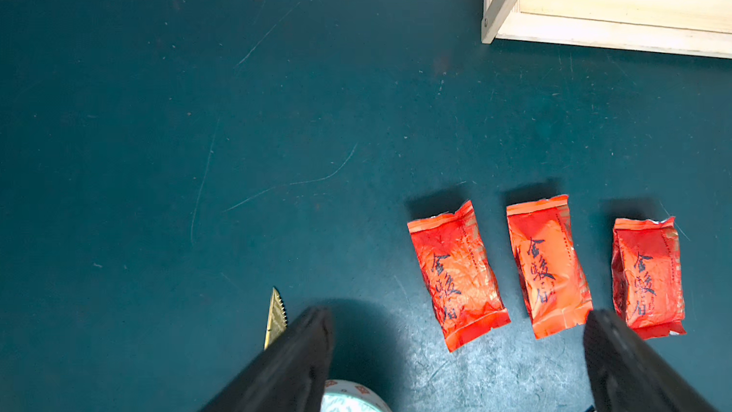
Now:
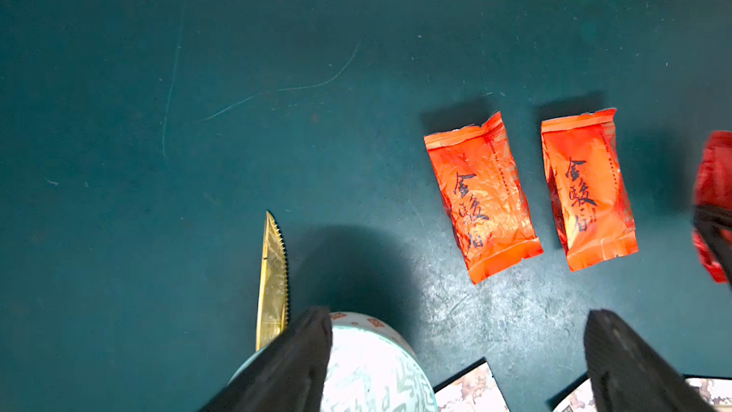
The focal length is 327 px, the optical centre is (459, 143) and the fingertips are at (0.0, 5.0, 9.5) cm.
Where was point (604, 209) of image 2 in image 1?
[562, 282]
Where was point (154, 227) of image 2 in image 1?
[177, 303]
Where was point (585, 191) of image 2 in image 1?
[544, 266]
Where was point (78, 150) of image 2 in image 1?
[122, 238]
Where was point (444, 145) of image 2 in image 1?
[424, 228]
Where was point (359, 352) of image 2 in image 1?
out of view
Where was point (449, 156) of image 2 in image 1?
[427, 238]
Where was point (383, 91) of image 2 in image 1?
[374, 183]
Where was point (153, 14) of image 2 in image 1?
[193, 127]
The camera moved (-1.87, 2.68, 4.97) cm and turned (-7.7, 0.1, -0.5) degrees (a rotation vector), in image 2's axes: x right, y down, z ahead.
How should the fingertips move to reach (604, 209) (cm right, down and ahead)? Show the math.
In image 1: (562, 282)
Lens distortion: small
Without the rotation = (562, 282) rotated by (7.7, -0.1, 0.5) degrees = (556, 233)
Disparity in x = 556 - 604 = -48 px
Pixels from centre = 556 - 459 = 97 px
Depth = (focal length * move right - pixels from centre * move ahead) / disparity = (327 * (-1.87) - 97 * 4.97) / (-48) = (-611.49 - 482.09) / (-48) = -1093.58 / (-48) = 22.8 cm
Right of the camera ≈ 10.1 cm
Down from the camera ≈ 4.2 cm
Offset = (right, down, depth) - fingertips = (10.1, 4.2, 22.8) - (0.0, 5.0, 9.5) = (10.1, -0.8, 13.3) cm
Would closing now pinch that exact spot? no
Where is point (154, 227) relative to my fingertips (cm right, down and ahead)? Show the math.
In image 1: (177, 303)
Lens distortion: small
Without the rotation = (177, 303) rotated by (7.7, -0.1, 0.5) degrees = (190, 250)
Disparity in x = 190 - 154 = 36 px
Pixels from centre = 190 - 459 = -269 px
Depth = (focal length * move right - pixels from centre * move ahead) / disparity = (327 * (-1.87) - (-269) * 4.97) / 36 = (-611.49 - (-1336.93)) / 36 = 725.44 / 36 = 20.2 cm
Right of the camera ≈ -18.9 cm
Down from the camera ≈ 4.9 cm
Offset = (right, down, depth) - fingertips = (-18.9, 4.9, 20.2) - (0.0, 5.0, 9.5) = (-18.9, -0.1, 10.7) cm
Would closing now pinch that exact spot? no
